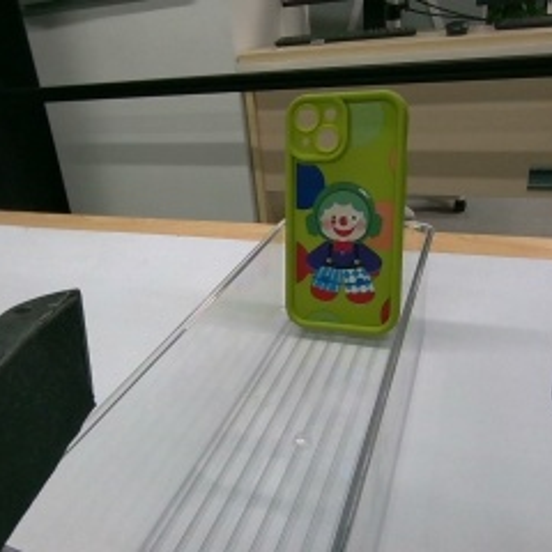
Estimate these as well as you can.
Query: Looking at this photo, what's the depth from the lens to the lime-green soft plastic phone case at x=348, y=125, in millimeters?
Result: ~303 millimeters
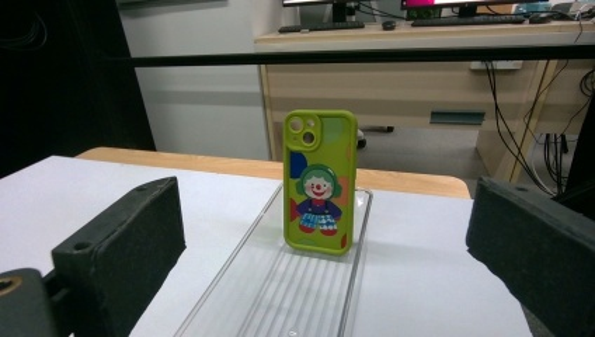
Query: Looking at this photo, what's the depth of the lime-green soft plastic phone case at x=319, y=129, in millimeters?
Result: ~303 millimeters
